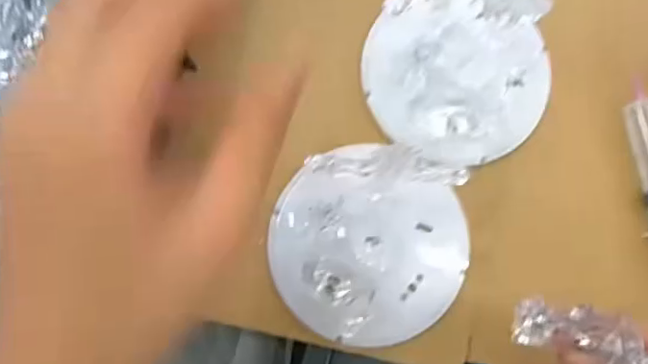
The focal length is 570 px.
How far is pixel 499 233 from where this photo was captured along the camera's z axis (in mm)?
383

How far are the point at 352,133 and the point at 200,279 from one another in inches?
10.05

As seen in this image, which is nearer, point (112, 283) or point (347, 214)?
point (112, 283)

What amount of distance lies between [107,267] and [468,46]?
0.294m

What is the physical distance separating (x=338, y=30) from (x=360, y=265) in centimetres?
16.6

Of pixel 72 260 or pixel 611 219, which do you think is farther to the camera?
pixel 611 219

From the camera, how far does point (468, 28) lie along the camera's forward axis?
368mm

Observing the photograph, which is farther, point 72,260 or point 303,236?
point 303,236

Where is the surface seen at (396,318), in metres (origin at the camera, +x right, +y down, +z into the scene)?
(0.047, 0.089, 0.370)

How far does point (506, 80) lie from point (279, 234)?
0.188m

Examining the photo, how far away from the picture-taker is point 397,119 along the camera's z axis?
15.24 inches

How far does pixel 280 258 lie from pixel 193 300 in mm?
214

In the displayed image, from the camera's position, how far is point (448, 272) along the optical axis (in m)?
0.376

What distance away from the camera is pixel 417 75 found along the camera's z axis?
0.379 m

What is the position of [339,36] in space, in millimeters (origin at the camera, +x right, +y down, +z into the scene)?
(12, -103, 406)

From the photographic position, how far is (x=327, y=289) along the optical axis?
0.367m

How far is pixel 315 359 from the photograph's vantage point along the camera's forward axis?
478mm

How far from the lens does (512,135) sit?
388 mm

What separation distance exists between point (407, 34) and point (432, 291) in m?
0.170

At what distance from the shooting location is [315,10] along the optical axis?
0.405 metres

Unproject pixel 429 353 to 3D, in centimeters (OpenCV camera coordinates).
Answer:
(7.0, 11.4, 37.5)
